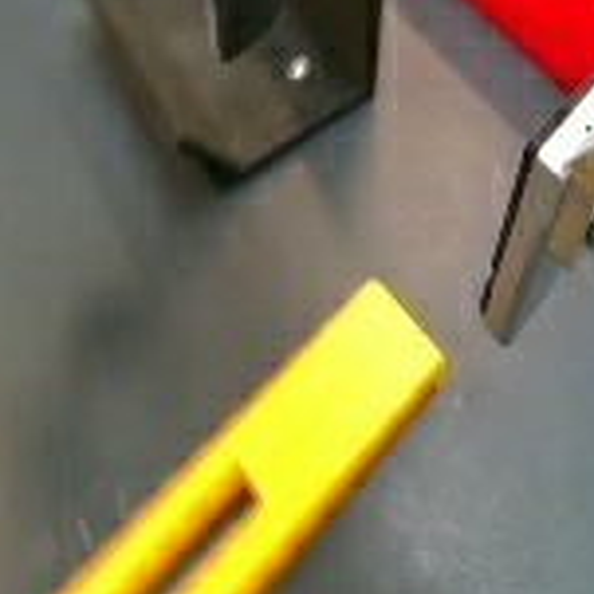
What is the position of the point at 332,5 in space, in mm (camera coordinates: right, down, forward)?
(17, -106, 294)

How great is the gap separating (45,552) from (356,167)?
173 mm

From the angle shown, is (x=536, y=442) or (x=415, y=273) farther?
(x=415, y=273)

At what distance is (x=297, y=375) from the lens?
0.730ft

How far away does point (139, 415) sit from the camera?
0.763 feet

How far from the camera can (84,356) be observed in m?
0.24

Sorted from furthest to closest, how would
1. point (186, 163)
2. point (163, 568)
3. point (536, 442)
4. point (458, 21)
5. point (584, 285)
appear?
point (458, 21) > point (186, 163) > point (584, 285) > point (536, 442) > point (163, 568)

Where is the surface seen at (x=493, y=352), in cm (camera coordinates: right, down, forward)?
(7.8, 1.6, 24.2)

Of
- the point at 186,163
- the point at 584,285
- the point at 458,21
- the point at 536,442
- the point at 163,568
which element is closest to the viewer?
the point at 163,568

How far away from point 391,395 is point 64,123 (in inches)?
7.37

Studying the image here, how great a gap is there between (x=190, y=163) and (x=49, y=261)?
0.07 m

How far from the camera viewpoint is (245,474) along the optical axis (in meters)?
0.21

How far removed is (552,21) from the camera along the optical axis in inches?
11.51

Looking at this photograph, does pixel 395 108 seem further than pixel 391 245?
Yes

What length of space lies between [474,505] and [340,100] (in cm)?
15.3

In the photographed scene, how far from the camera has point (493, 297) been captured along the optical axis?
12.9cm

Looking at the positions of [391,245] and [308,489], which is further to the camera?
[391,245]

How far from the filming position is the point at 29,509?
0.716ft

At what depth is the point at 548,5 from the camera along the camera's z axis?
0.29 meters

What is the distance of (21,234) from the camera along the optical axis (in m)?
0.27

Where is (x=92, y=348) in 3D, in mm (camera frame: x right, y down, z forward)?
(-80, 15, 245)

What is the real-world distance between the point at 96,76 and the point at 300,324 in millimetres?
151

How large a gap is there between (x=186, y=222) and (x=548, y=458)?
16.3 cm
